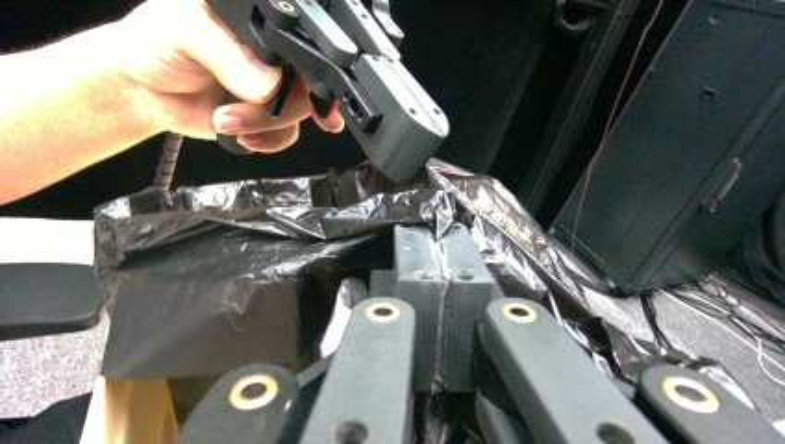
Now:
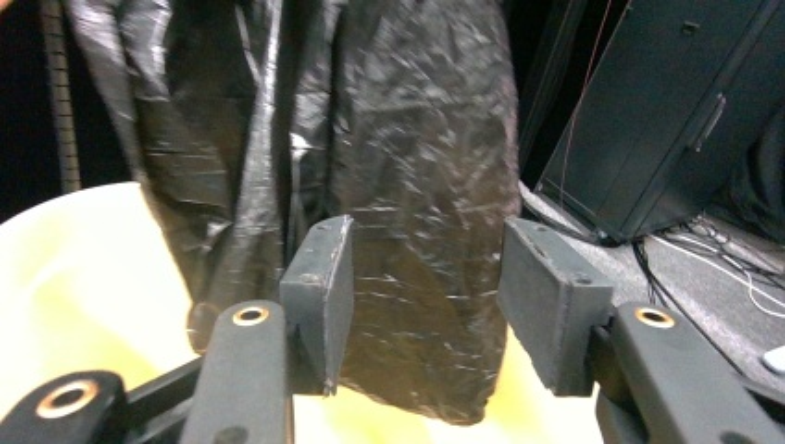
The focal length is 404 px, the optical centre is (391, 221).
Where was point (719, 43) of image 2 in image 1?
[737, 110]
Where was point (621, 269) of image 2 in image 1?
[628, 320]
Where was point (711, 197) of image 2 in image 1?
[725, 258]
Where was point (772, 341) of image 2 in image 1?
[780, 412]
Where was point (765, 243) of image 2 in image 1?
[777, 310]
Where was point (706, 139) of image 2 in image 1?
[720, 201]
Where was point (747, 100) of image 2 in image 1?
[763, 167]
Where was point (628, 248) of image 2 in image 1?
[636, 301]
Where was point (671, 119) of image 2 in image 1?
[686, 178]
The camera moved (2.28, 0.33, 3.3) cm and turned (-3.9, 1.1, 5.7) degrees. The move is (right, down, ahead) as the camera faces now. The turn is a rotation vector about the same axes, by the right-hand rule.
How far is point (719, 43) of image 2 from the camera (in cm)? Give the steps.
In image 1: (737, 110)
Lens distortion: small
Corrected for the turn = (737, 110) rotated by (3.9, -1.1, -5.7) degrees = (718, 48)
Shift in y = 48 - 43 = 5 px, too small to triangulate
Depth ≈ 125.6 cm
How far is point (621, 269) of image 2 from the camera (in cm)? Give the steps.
In image 1: (628, 320)
Lens distortion: small
Corrected for the turn = (628, 320) rotated by (3.9, -1.1, -5.7) degrees = (622, 267)
Shift in y = 267 - 269 = -2 px, too small to triangulate
Depth ≈ 167.5 cm
